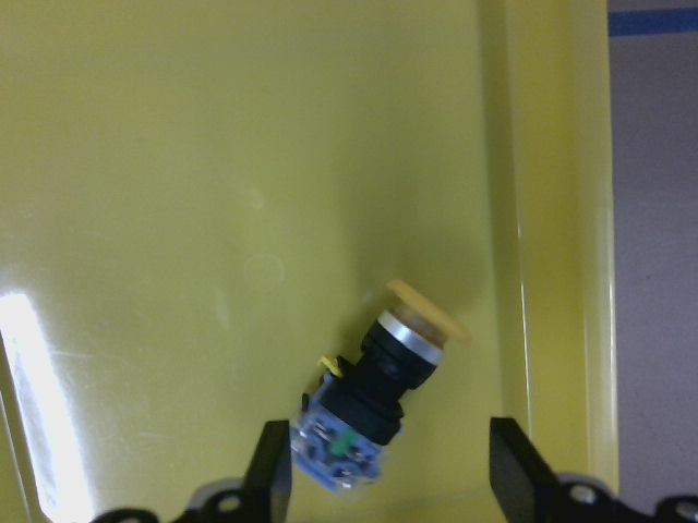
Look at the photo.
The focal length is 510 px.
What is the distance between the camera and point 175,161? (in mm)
199mm

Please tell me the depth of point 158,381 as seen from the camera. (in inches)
8.3in

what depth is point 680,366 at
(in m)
0.242m

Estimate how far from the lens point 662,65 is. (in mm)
218mm

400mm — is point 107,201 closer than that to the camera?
yep

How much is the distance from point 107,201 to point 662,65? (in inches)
9.4in

